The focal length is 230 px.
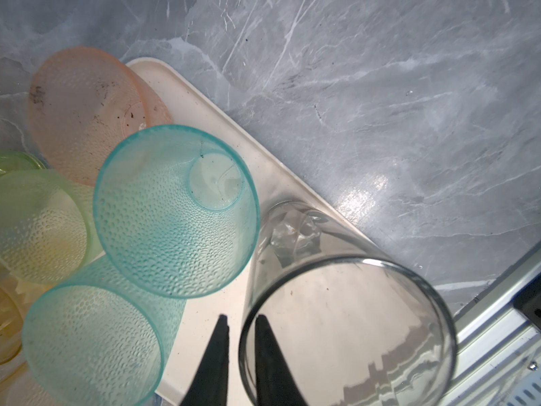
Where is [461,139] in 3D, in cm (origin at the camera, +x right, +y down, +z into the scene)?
(16.8, -5.3, 22.6)

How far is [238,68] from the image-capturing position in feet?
0.645

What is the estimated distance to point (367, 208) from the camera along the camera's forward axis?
0.233m

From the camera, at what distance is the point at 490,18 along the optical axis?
0.207 meters

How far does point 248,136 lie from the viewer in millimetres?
195

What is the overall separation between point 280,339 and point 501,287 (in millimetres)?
258

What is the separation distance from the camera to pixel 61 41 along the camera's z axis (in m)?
0.179

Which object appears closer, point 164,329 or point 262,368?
point 262,368

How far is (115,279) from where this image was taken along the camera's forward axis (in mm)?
111

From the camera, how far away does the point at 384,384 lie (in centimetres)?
11.6

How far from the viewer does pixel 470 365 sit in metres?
0.283

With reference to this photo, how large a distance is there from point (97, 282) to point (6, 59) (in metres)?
0.234

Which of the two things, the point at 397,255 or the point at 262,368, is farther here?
the point at 397,255

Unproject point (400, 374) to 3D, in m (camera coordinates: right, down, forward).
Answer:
(0.058, 0.073, 0.114)

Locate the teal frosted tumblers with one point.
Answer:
[172, 210]

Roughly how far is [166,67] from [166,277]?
161 millimetres

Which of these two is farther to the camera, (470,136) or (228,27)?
(470,136)

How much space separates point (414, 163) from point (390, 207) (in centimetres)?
4.2
